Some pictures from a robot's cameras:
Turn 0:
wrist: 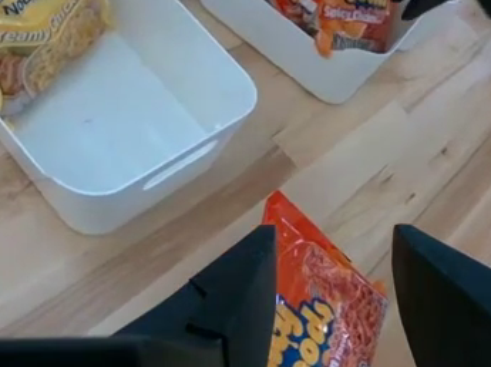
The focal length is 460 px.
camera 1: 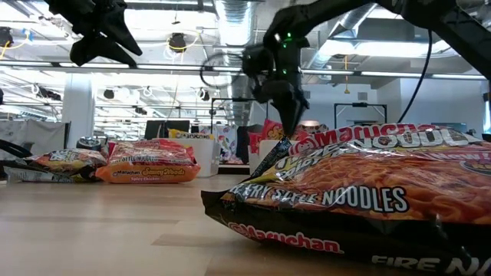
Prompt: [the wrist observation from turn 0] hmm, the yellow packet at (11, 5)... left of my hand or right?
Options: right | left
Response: left

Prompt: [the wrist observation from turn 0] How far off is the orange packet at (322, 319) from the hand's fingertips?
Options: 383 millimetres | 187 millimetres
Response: 187 millimetres

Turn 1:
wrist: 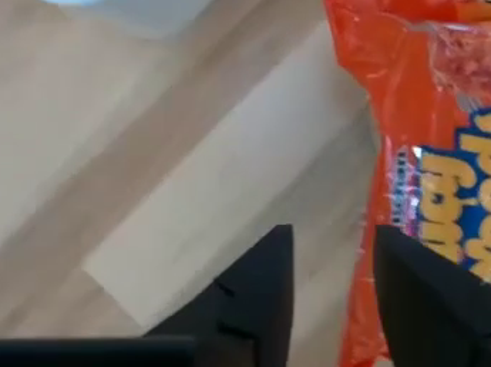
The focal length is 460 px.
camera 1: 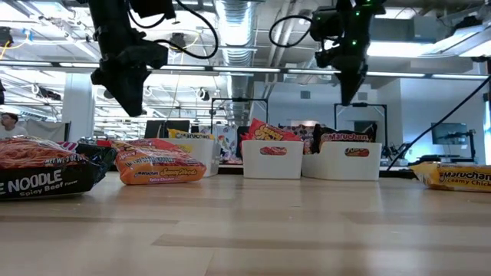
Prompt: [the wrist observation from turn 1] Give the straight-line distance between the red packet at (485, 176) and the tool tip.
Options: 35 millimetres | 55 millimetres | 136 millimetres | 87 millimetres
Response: 87 millimetres

